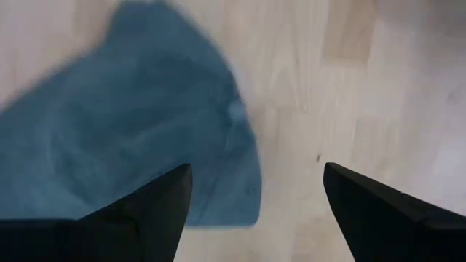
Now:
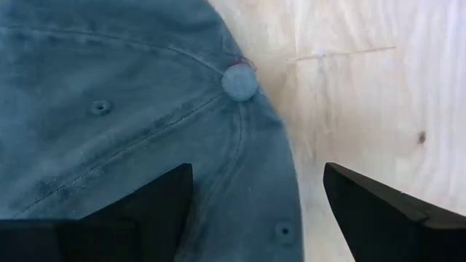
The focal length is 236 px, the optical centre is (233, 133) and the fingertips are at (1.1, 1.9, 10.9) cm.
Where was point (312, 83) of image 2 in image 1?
[271, 120]
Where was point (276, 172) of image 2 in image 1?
[250, 165]
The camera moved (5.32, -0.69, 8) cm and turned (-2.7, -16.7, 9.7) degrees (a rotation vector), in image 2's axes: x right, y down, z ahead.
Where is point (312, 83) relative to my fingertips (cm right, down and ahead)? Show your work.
In image 1: (271, 120)
Lens distortion: small
With the camera's turn undone = (271, 120) rotated by (2.7, 16.7, -9.7) degrees = (343, 94)
Disparity in x = 343 - 312 = 31 px
Pixels from centre = 343 - 233 = 110 px
Depth = (focal length · move right - pixels from centre · move ahead) / disparity = (236 · 5.32 - 110 · 8) / 31 = (1255.52 - 880) / 31 = 375.52 / 31 = 12.1 cm
Right of the camera = (x - centre x) · depth / focal length = (312 - 233) · 12.1 / 236 = 4.1 cm
Down from the camera = (y - centre y) · depth / focal length = (83 - 133) · 12.1 / 236 = -2.6 cm
From the fingertips = (right, down, depth) - fingertips = (4.1, -2.6, 12.1) - (1.1, 1.9, 10.9) = (3.0, -4.5, 1.2) cm
Is that point where the fingertips would close? no
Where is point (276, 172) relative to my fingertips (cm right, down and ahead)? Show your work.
In image 1: (250, 165)
Lens distortion: small
With the camera's turn undone = (250, 165) rotated by (2.7, 16.7, -9.7) degrees = (327, 146)
Disparity in x = 327 - 276 = 51 px
Pixels from centre = 327 - 233 = 94 px
Depth = (focal length · move right - pixels from centre · move ahead) / disparity = (236 · 5.32 - 94 · 8) / 51 = (1255.52 - 752) / 51 = 503.52 / 51 = 9.9 cm
Right of the camera = (x - centre x) · depth / focal length = (276 - 233) · 9.9 / 236 = 1.8 cm
Down from the camera = (y - centre y) · depth / focal length = (172 - 133) · 9.9 / 236 = 1.6 cm
From the fingertips = (right, down, depth) - fingertips = (1.8, 1.6, 9.9) - (1.1, 1.9, 10.9) = (0.7, -0.3, -1.0) cm
Is that point where the fingertips would close? yes
